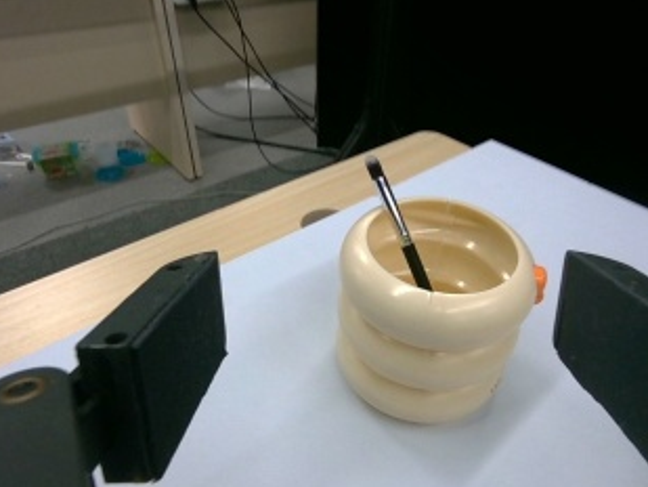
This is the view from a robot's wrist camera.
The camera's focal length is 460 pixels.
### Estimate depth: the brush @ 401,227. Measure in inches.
9.8

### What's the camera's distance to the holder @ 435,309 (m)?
0.197

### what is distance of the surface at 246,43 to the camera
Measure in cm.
157.8

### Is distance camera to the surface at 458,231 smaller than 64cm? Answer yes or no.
yes

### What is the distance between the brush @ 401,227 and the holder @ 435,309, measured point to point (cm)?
6.4

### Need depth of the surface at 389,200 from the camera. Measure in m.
0.249

